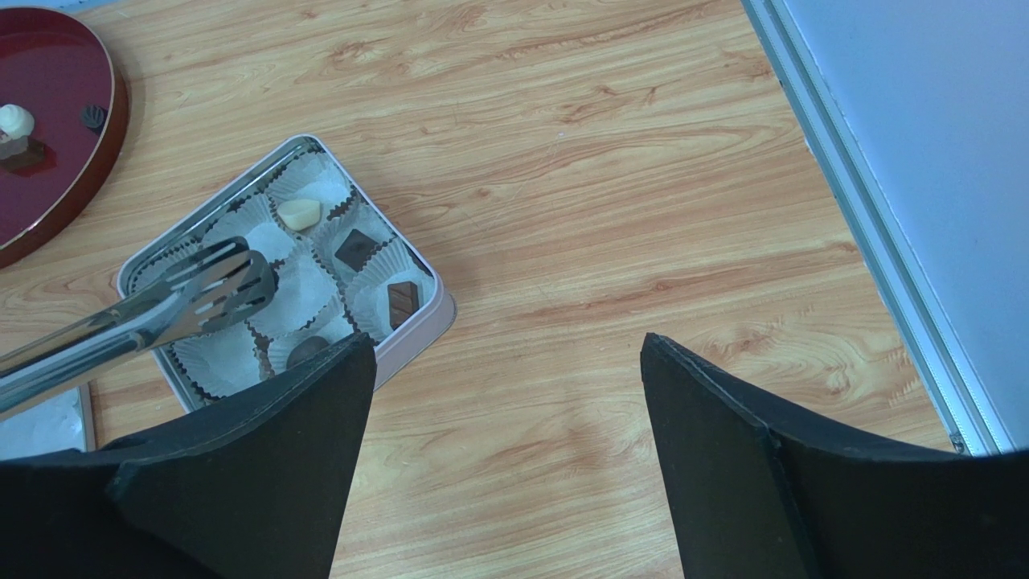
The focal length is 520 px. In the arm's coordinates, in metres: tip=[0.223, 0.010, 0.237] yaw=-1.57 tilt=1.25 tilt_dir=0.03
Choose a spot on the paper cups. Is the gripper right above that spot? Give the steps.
Paper cups: pixel (300, 280)
Going straight down, the gripper lands at: (542, 427)
Gap right in the image ≈ -0.177 m
Gap up in the image ≈ 0.106 m
Image right, in the arm's axes = (cos(yaw), sin(yaw)) = (cos(-1.57), sin(-1.57)) = (0.001, -1.000)
Image up, in the arm's axes = (-sin(yaw), cos(yaw)) = (1.000, 0.001)
Move = gap right × image right + gap up × image up = -0.177 × (0.001, -1.000) + 0.106 × (1.000, 0.001) = (0.106, 0.177) m
Goal = tip + move = (0.223, 0.010) + (0.106, 0.177) = (0.329, 0.187) m
Length of the move = √(0.106² + 0.177²) = 0.206 m
Lined up (within 0.02 m)? 0.206 ≥ 0.02, so no
